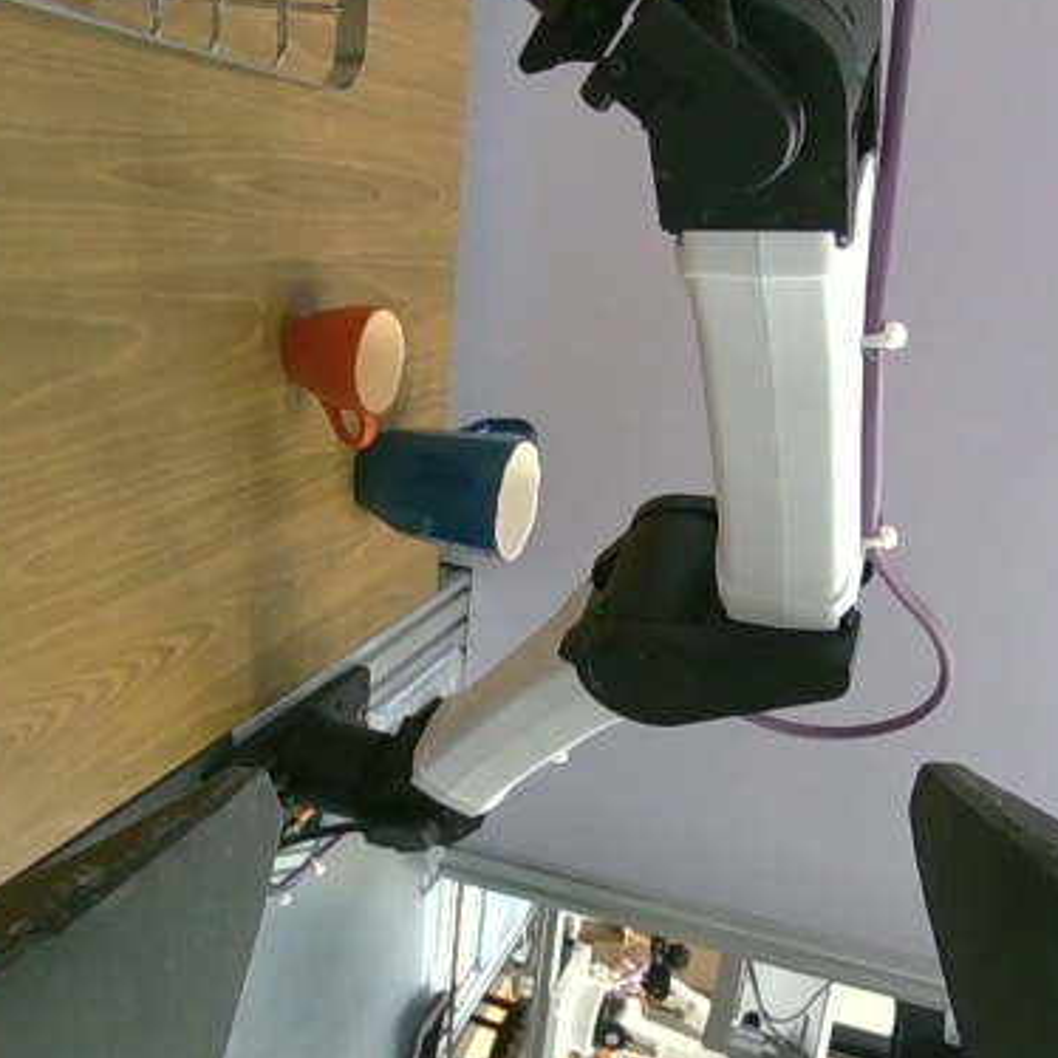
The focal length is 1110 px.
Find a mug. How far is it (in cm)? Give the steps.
Location: (459, 487)
Opposite edges: (355, 489), (538, 489)
Span in pixels = 538 - 355 = 183 px
True span ≈ 12.9 cm
Distance = focal length × true span / span in pixels = 1110 × 12.9 / 183 = 78.2 cm
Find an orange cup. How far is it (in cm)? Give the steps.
Location: (346, 355)
Opposite edges: (342, 309), (342, 439)
Span in pixels = 439 - 309 = 130 px
True span ≈ 8.0 cm
Distance = focal length × true span / span in pixels = 1110 × 8.0 / 130 = 68.3 cm
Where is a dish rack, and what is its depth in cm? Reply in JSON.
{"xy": [275, 15], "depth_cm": 59.0}
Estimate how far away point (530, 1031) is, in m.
1.689
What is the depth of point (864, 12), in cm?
30.7
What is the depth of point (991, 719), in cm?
92.6
